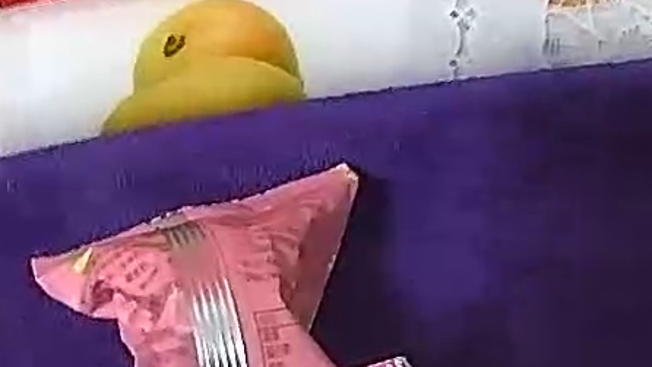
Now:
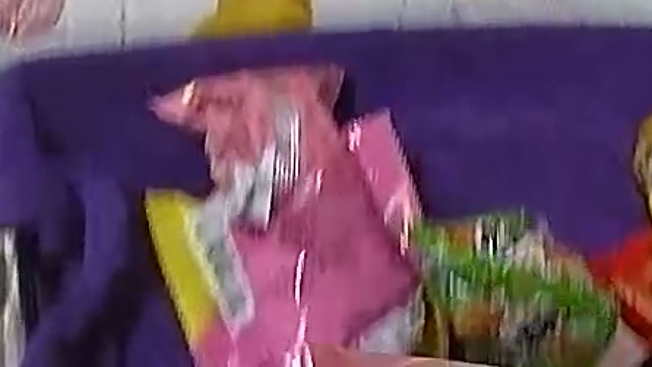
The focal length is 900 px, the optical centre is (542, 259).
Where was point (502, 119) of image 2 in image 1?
[625, 218]
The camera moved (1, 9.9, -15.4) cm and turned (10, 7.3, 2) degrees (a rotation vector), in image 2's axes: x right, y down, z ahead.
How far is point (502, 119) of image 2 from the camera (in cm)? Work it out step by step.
Same point in image 1: (625, 218)
Lens distortion: small
Without the rotation = (625, 218) rotated by (-10, -7.3, -2) degrees = (511, 375)
Parallax in y = 375 - 119 = 256 px
Pixels from centre = 375 - 259 = 116 px
Depth = (focal length * move down - pixels from centre * move ahead) / parallax = (900 * 9.9 - 116 * (-15.4)) / 256 = (8910 - (-1786.4)) / 256 = 10696.4 / 256 = 41.8 cm
